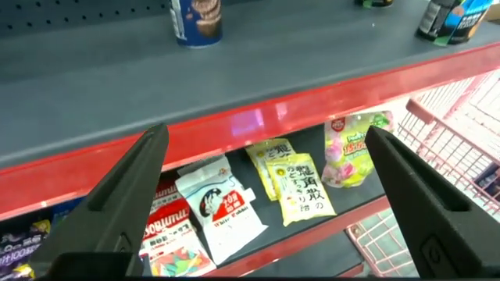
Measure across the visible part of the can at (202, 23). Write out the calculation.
Real size ≈ 6.3 cm
Edges: (173, 23), (221, 23)
Size in pixels = 221 − 173 = 48 px
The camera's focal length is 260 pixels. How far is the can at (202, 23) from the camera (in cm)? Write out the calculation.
Depth = focal length × real size / size in pixels = 260 × 6.3 / 48 = 34.1 cm
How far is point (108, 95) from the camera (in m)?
0.272
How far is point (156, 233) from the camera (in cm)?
55.4
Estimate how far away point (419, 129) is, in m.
0.631
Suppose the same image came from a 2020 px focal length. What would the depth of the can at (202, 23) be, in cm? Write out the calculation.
Depth = focal length × real size / size in pixels = 2020 × 6.3 / 48 = 265.1 cm
